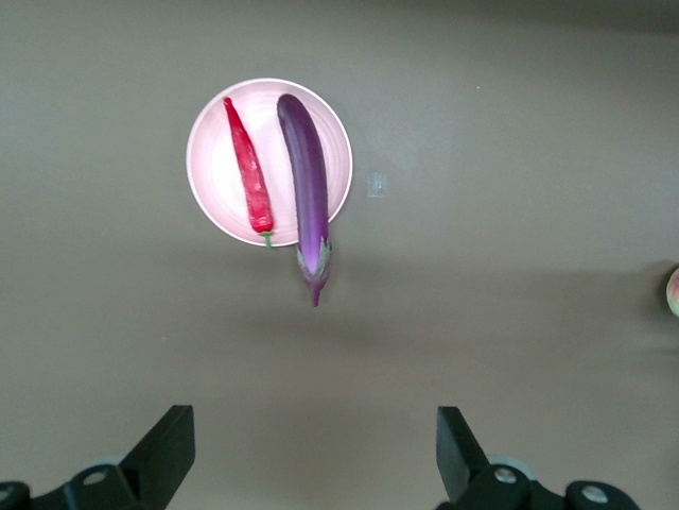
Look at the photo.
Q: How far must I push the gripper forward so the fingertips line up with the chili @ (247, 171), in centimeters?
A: 33.9
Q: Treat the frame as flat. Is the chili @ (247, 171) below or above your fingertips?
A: Above
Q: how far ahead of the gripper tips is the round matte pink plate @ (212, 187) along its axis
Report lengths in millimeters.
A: 354
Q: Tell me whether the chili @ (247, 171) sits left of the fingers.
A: Yes
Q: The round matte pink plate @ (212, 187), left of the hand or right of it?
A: left
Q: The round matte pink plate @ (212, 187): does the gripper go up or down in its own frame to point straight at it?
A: up
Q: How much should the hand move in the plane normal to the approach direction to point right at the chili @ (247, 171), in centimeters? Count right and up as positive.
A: (-10.4, 13.8)
